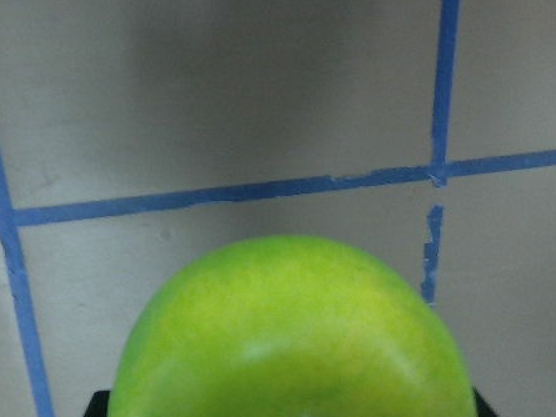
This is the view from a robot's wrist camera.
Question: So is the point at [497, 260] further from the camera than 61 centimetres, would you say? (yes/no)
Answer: no

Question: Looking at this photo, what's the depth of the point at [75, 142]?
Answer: 28.3 centimetres

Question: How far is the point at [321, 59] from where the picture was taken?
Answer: 29.6 centimetres

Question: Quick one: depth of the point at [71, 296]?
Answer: 31.7 centimetres

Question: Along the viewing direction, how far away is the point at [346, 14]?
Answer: 29.0 centimetres

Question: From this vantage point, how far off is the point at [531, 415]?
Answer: 44.5 centimetres

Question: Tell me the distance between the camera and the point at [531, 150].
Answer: 34.9 centimetres

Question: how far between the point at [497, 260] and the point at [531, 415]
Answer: 14.7 centimetres

